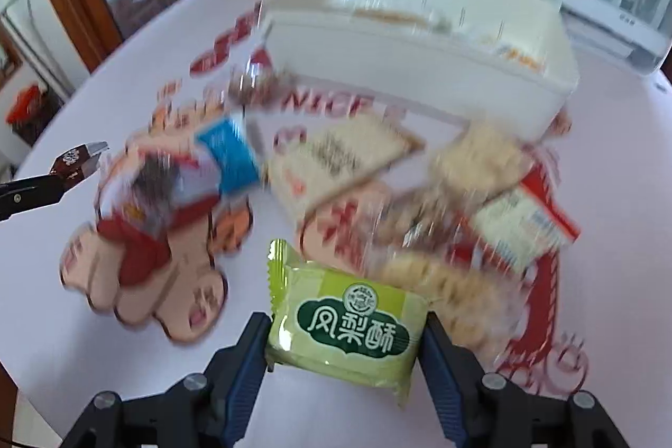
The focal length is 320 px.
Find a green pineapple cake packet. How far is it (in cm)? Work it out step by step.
Location: (347, 320)
Edges: (271, 303), (420, 339)
Size in the image = sqrt((420 - 271)^2 + (339 - 303)^2) = 153 px
Real size: about 5.5 cm
Distance from the camera = focal length * real size / size in the image = 320 * 5.5 / 153 = 11.5 cm
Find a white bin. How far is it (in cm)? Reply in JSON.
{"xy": [415, 45], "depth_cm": 22.5}
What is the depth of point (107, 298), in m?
0.22
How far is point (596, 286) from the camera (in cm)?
20.1
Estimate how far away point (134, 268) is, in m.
0.23
